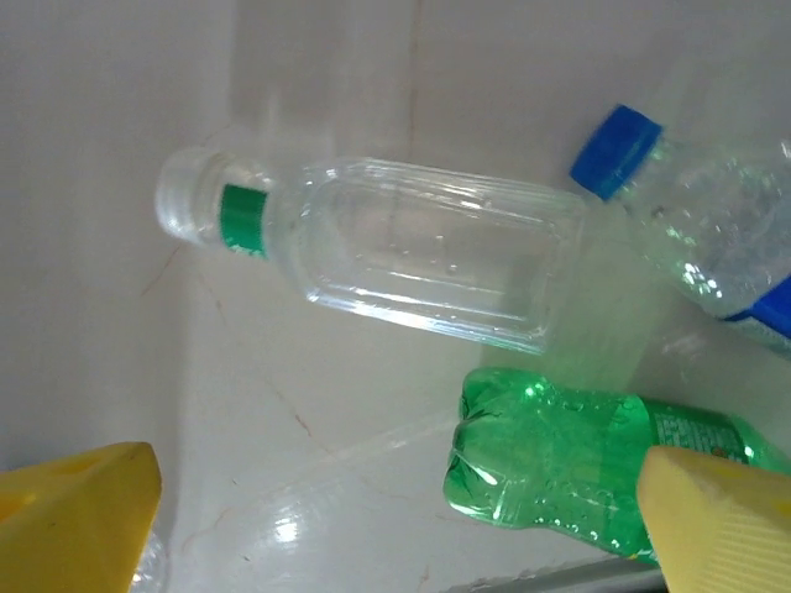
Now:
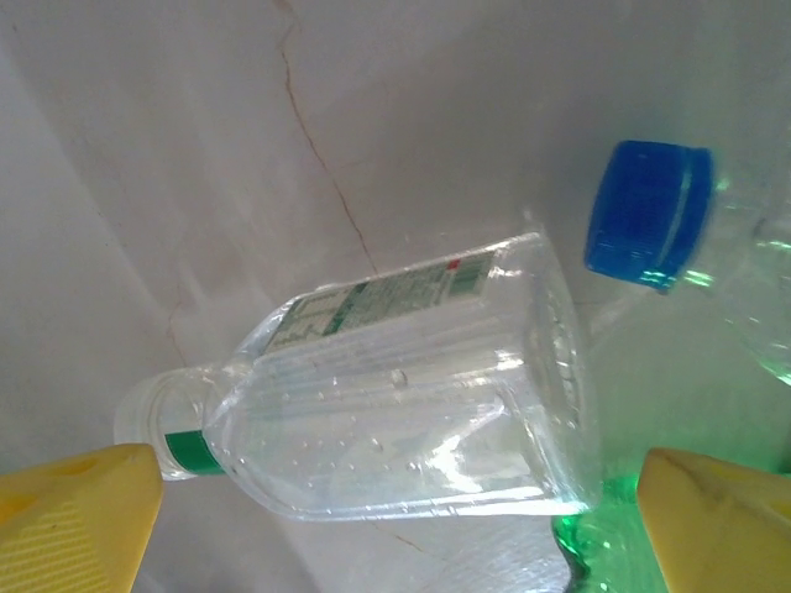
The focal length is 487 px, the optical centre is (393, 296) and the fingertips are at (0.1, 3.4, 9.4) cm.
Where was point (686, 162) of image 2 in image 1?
[646, 129]
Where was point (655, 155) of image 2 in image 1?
[632, 119]
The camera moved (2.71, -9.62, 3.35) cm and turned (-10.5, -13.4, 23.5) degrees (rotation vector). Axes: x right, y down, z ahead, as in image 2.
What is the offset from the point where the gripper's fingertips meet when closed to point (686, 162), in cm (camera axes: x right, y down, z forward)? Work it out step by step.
Match in image 1: (646, 129)
Lens distortion: small
Corrected for the turn = (646, 129) rotated by (10.5, 13.4, -23.5) degrees = (711, -158)
Parallax in y = -158 - 162 = -320 px
Pixels from centre = -158 - 296 = -454 px
Depth = (focal length * move down - pixels from centre * move ahead) / parallax = (487 * (-9.62) - (-454) * 3.35) / (-320) = (-4684.94 - (-1520.9)) / (-320) = -3164.04 / (-320) = 9.9 cm
Right of the camera = (x - centre x) * depth / focal length = (686 - 393) * 9.9 / 487 = 6.0 cm
Down from the camera = (y - centre y) * depth / focal length = (162 - 296) * 9.9 / 487 = -2.7 cm
From the fingertips = (right, down, depth) - fingertips = (6.0, -2.7, 9.9) - (0.1, 3.4, 9.4) = (5.9, -6.1, 0.5) cm
Between the fingers? no
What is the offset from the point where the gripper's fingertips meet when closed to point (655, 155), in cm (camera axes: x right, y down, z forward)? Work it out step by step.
Match in image 1: (632, 119)
Lens distortion: small
Corrected for the turn = (632, 119) rotated by (10.5, 13.4, -23.5) degrees = (688, -160)
Parallax in y = -160 - 155 = -315 px
Pixels from centre = -160 - 296 = -456 px
Depth = (focal length * move down - pixels from centre * move ahead) / parallax = (487 * (-9.62) - (-456) * 3.35) / (-315) = (-4684.94 - (-1527.6)) / (-315) = -3157.34 / (-315) = 10.0 cm
Right of the camera = (x - centre x) * depth / focal length = (655 - 393) * 10.0 / 487 = 5.4 cm
Down from the camera = (y - centre y) * depth / focal length = (155 - 296) * 10.0 / 487 = -2.9 cm
From the fingertips = (right, down, depth) - fingertips = (5.4, -2.9, 10.0) - (0.1, 3.4, 9.4) = (5.3, -6.3, 0.6) cm
Between the fingers? no
